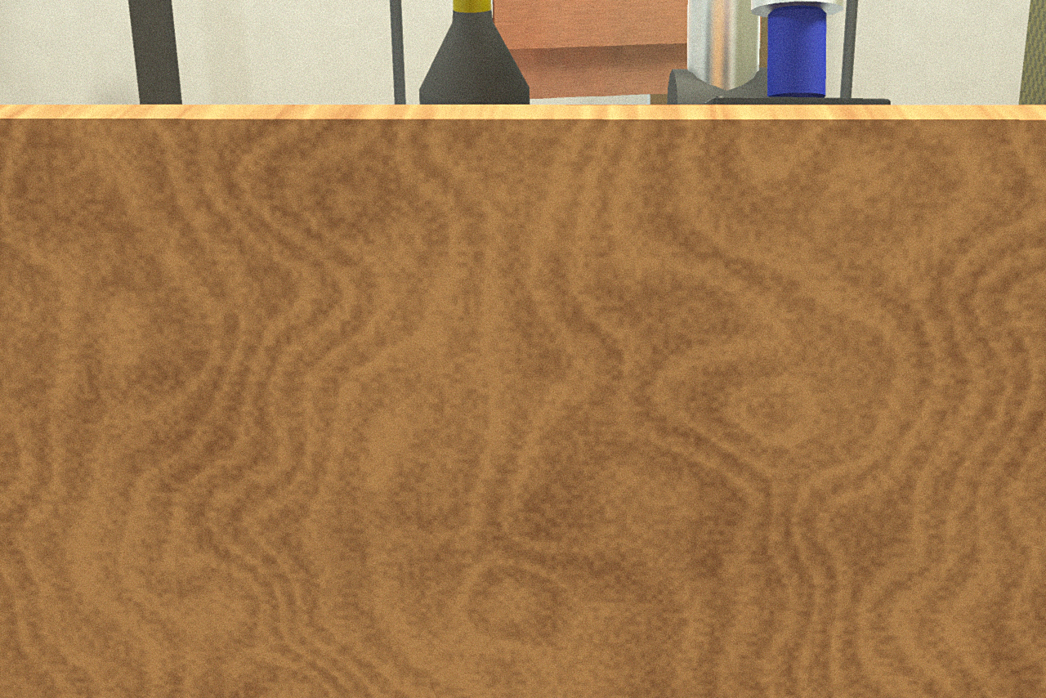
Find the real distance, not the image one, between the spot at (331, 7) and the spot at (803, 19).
321cm
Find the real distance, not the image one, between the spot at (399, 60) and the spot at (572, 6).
19cm
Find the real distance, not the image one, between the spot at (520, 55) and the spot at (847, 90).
36cm
